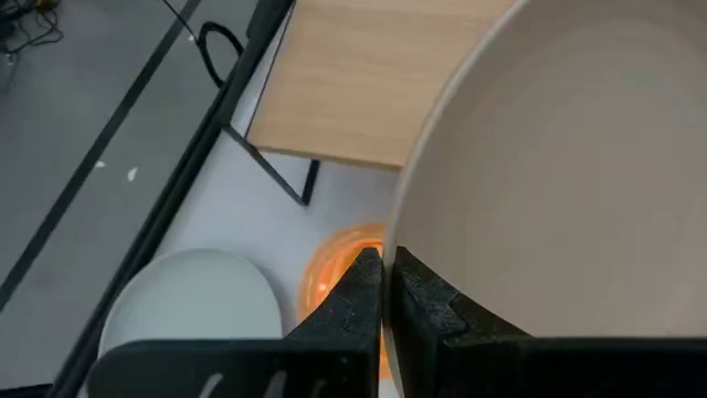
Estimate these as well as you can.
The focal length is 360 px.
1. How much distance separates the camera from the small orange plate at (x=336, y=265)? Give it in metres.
0.393 m
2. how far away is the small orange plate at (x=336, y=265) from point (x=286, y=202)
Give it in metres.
0.099 m
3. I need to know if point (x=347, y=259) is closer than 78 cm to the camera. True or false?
true
